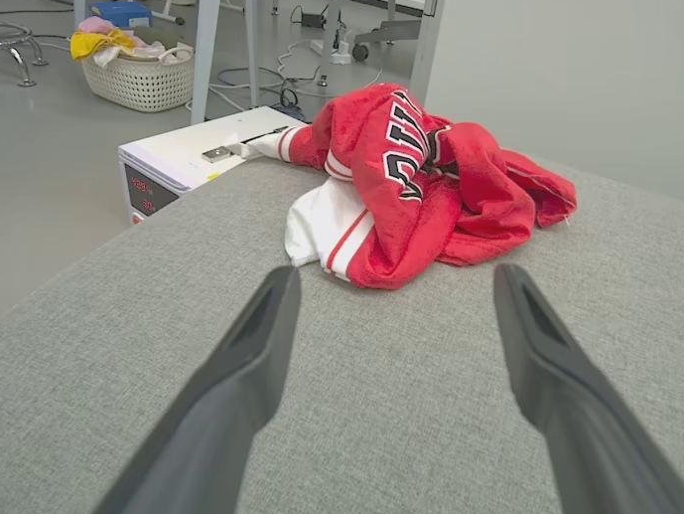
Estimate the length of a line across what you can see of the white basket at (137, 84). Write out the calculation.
Actual size ≈ 12.4 cm
Edge pixels: (137, 109), (138, 61)
Size in pixels = sqrt((138 - 137)^2 + (109 - 61)^2) = 48 px
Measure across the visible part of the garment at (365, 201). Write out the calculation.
Actual size ≈ 15.3 cm
Edge pixels: (285, 241), (493, 139)
Size in pixels = sqrt((493 - 285)^2 + (241 - 139)^2) = 232 px
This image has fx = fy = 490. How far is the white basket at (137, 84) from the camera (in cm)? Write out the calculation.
Depth = focal length * actual size / size in pixels = 490 * 12.4 / 48 = 126.6 cm
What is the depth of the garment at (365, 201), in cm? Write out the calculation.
Depth = focal length * actual size / size in pixels = 490 * 15.3 / 232 = 32.3 cm
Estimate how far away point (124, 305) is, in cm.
27.4
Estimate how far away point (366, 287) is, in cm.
28.4
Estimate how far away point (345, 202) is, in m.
0.331
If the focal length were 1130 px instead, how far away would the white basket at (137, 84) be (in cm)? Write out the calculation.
Depth = focal length * actual size / size in pixels = 1130 * 12.4 / 48 = 291.9 cm
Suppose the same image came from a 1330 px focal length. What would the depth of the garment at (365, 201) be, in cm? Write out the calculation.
Depth = focal length * actual size / size in pixels = 1330 * 15.3 / 232 = 87.7 cm
